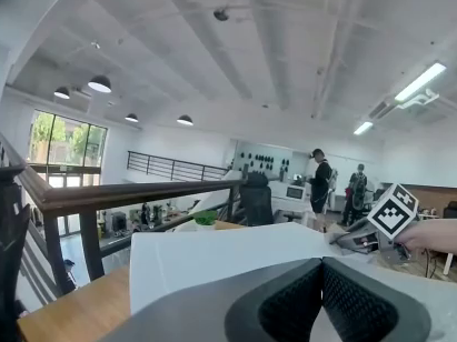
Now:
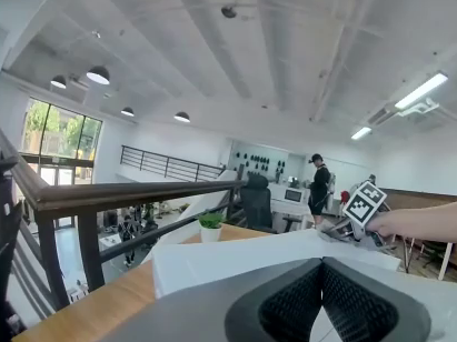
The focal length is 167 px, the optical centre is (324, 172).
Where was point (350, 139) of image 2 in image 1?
[353, 134]
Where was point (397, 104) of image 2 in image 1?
[397, 97]
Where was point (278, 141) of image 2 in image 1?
[281, 140]
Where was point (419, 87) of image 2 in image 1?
[418, 78]
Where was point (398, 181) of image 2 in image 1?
[404, 175]
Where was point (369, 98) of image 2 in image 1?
[369, 92]
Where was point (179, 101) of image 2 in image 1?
[182, 105]
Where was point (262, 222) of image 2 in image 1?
[263, 220]
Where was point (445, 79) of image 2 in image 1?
[443, 68]
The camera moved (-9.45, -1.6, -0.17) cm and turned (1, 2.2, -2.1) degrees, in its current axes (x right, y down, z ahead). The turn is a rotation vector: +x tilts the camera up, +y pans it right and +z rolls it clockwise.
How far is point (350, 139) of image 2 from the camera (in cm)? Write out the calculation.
Same point in image 1: (353, 134)
Lens distortion: small
Without the rotation = (353, 134) rotated by (-1, -2.2, 2.1) degrees = (348, 138)
Disparity in x = 348 − 350 = -2 px, too small to triangulate
Estimated depth ≈ 595.3 cm
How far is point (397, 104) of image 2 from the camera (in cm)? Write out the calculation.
Same point in image 1: (397, 97)
Lens distortion: too large to triangulate
Estimated depth ≈ 290.5 cm
